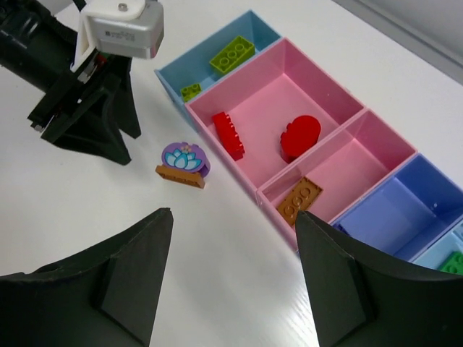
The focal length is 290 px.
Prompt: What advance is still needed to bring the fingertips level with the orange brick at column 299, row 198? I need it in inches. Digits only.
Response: 5.4

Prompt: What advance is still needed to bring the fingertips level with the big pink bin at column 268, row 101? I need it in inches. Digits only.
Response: 11.3

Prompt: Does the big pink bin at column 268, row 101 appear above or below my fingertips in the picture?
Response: above

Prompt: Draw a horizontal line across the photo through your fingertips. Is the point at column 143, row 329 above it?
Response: no

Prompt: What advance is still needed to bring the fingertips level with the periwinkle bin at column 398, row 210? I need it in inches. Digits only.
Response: 4.5

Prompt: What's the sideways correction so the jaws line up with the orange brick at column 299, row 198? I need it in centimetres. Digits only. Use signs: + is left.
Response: -8.4

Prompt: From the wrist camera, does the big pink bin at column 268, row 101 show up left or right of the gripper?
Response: right

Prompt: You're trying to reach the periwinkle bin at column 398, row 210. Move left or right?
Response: right

